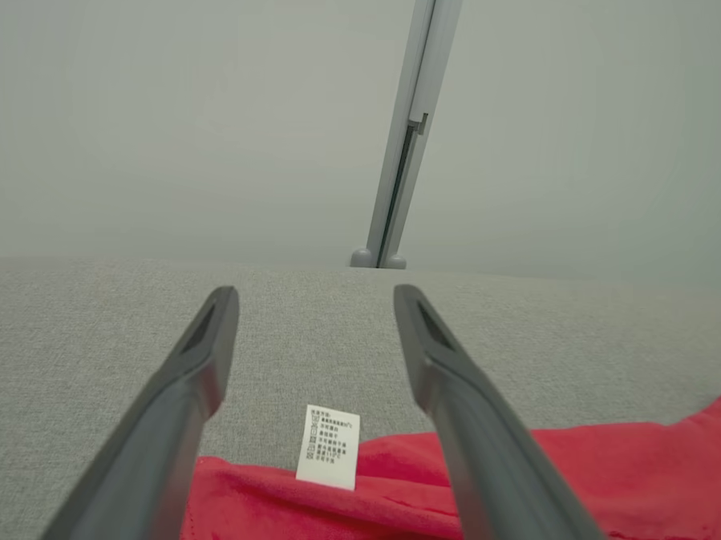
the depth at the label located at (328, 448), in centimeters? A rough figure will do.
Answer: About 18 centimeters.
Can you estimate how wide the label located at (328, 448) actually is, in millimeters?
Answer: About 26 millimeters.
